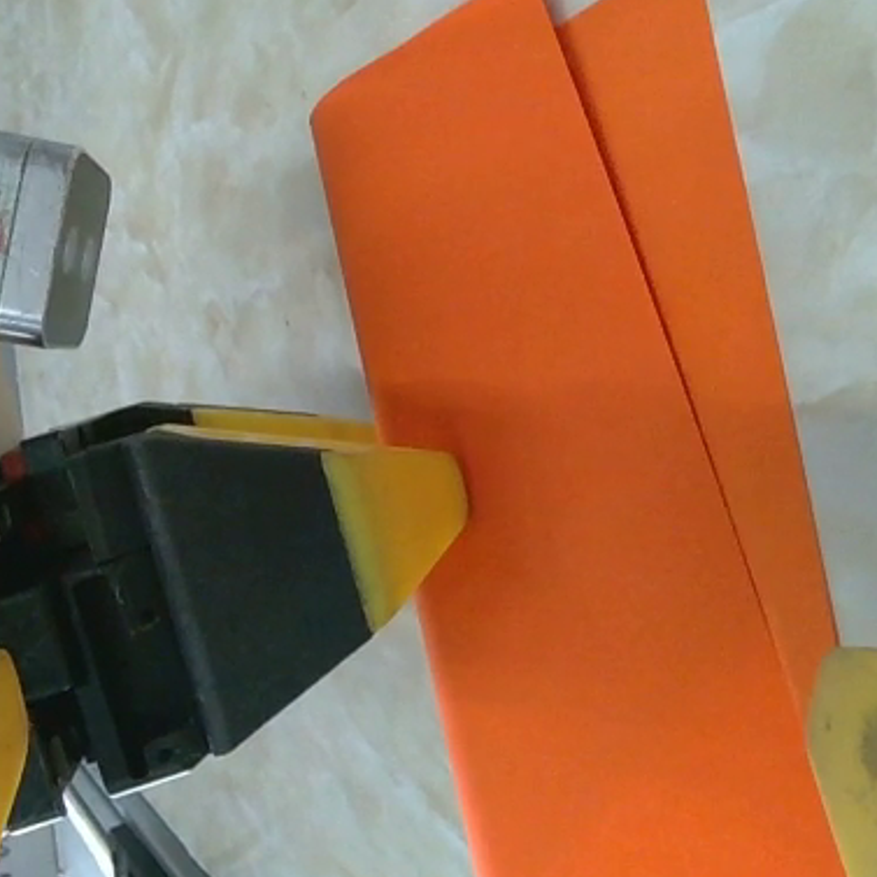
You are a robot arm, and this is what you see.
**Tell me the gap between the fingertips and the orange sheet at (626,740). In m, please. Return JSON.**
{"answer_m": 0.110}

